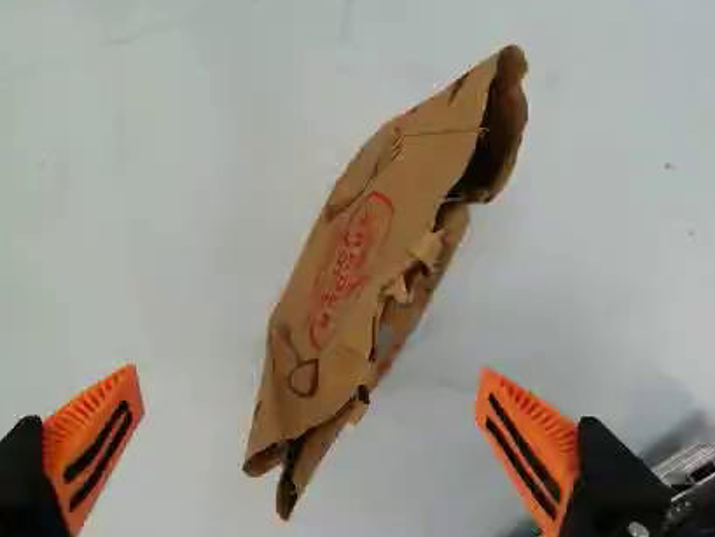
the spot at pixel (x=186, y=462) distance from lens	65 centimetres
sensor-to-spot at pixel (x=159, y=9) distance	59 centimetres
camera-to-spot at pixel (x=551, y=292) distance	60 centimetres
the spot at pixel (x=231, y=275) depth value	62 centimetres
estimated depth of the spot at pixel (x=374, y=453)	63 centimetres
depth at the spot at pixel (x=623, y=177)	58 centimetres
range to the spot at pixel (x=633, y=361)	61 centimetres
